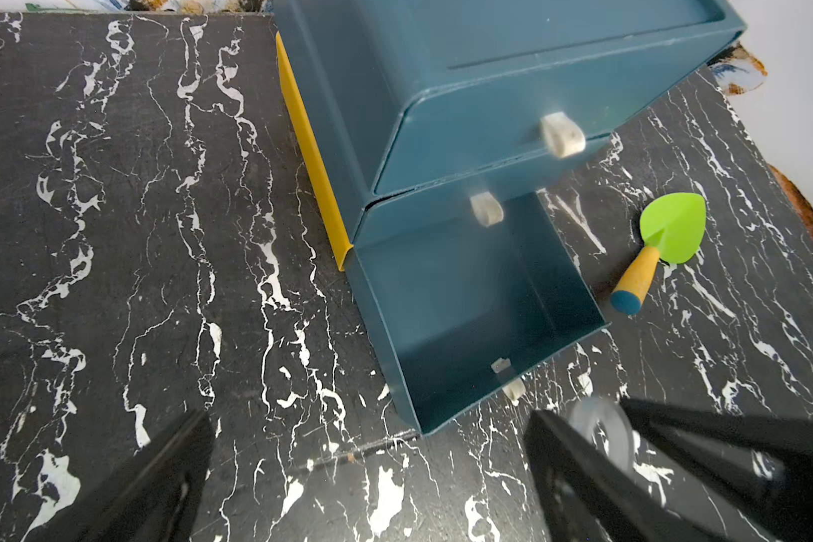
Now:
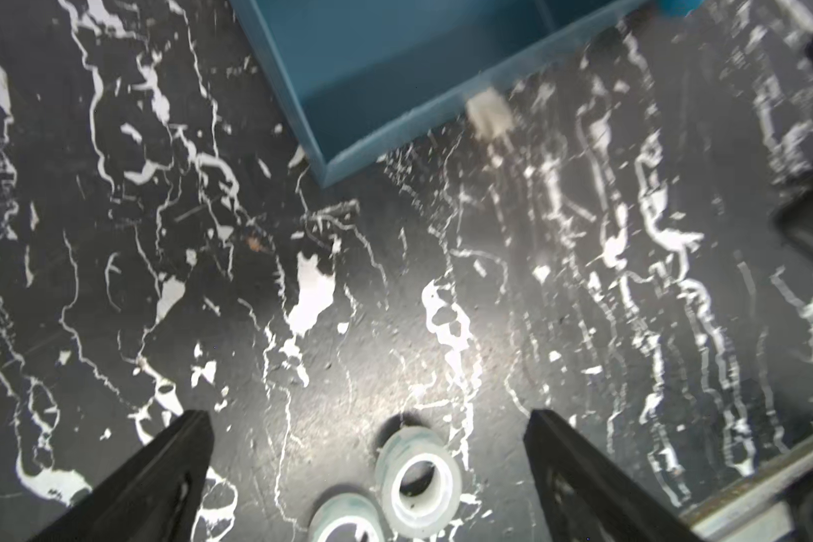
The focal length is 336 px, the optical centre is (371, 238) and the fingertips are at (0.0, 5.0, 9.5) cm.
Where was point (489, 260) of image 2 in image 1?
[513, 481]
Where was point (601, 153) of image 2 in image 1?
[588, 398]
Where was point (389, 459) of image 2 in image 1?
out of view
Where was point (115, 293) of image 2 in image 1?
[258, 490]
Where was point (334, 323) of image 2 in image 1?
[401, 527]
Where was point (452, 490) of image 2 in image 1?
out of view
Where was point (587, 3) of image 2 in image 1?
[570, 317]
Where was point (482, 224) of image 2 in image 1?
[507, 451]
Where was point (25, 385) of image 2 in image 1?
out of view
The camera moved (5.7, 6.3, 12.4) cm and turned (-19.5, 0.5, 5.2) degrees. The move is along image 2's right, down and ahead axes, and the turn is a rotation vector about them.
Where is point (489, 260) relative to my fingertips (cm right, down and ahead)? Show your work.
Same point in image 1: (513, 481)
Lens distortion: small, but non-square pixels can throw off triangulation
Depth by eye ≈ 21.0 cm
Right of the camera = (x − centre x) × depth / focal length = (489 − 371) × 21.0 / 336 = 7.4 cm
Down from the camera = (y − centre y) × depth / focal length = (260 − 238) × 21.0 / 336 = 1.4 cm
From the fingertips = (right, down, depth) − fingertips = (7.4, 1.4, 21.0) − (0.0, 5.0, 9.5) = (7.4, -3.6, 11.5) cm
Between the fingers? no
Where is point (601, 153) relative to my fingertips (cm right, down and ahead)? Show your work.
Same point in image 1: (588, 398)
Lens distortion: small, but non-square pixels can throw off triangulation
Depth by eye ≈ 22.7 cm
Right of the camera ≈ 15.6 cm
Down from the camera ≈ -5.3 cm
From the fingertips = (right, down, depth) − fingertips = (15.6, -5.3, 22.7) − (0.0, 5.0, 9.5) = (15.6, -10.3, 13.2) cm
Between the fingers? no
